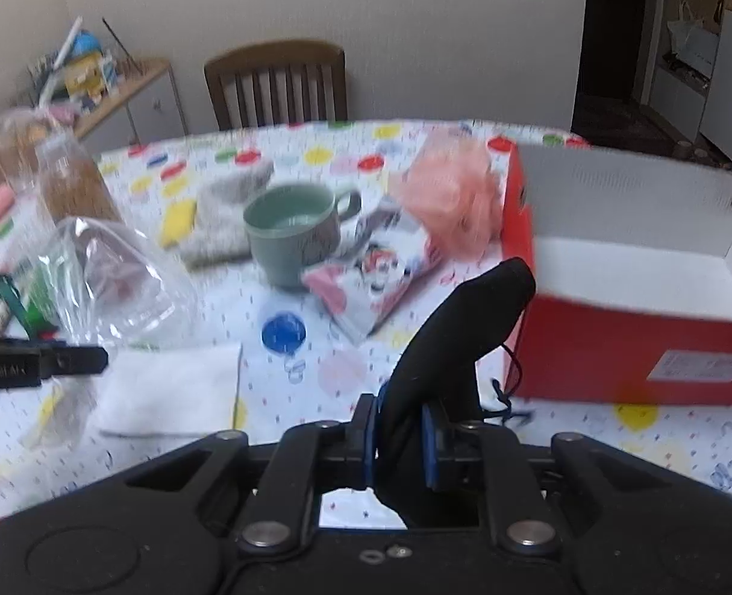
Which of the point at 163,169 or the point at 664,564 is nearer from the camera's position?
the point at 664,564

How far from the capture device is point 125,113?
3.139 feet

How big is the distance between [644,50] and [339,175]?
283.7 cm

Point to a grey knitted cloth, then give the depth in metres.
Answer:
[224,214], 0.450 metres

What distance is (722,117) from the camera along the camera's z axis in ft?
5.342

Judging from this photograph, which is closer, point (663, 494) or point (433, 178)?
point (663, 494)

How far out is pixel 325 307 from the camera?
0.386 meters

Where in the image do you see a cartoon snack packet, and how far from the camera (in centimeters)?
(381, 275), 36.7 centimeters

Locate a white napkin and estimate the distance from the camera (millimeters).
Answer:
(170,389), 333 millimeters

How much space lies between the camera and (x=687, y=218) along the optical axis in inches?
14.45

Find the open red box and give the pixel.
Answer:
[670,311]

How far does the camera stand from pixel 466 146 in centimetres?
39.9

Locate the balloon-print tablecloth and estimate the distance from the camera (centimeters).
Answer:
(314, 371), 34.0 centimeters

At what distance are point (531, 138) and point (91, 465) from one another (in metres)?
0.655

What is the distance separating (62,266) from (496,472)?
0.301m

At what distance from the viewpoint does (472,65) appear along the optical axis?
1.161 metres

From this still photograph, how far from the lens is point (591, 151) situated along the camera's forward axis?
35.5 cm

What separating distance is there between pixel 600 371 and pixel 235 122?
4.349ft

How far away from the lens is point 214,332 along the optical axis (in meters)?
0.379

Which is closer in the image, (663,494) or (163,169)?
(663,494)

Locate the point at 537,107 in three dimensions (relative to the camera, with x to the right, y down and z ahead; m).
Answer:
(0.523, -0.592, 1.233)

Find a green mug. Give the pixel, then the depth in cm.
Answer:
(296, 232), 35.3 cm

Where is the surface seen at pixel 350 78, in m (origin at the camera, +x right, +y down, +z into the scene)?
(-0.053, -0.640, 1.210)
